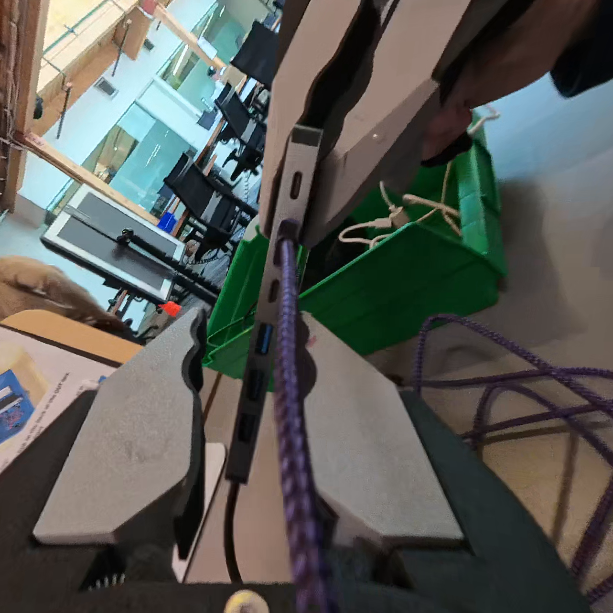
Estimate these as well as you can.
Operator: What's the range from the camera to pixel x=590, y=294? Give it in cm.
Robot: 25.3cm
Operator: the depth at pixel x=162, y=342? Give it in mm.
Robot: 105mm
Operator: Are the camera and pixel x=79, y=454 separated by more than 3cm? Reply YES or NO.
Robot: YES
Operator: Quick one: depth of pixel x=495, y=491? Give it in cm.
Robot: 7.2cm
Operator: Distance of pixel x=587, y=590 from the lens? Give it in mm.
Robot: 165mm
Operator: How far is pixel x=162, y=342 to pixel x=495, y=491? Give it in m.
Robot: 0.086m
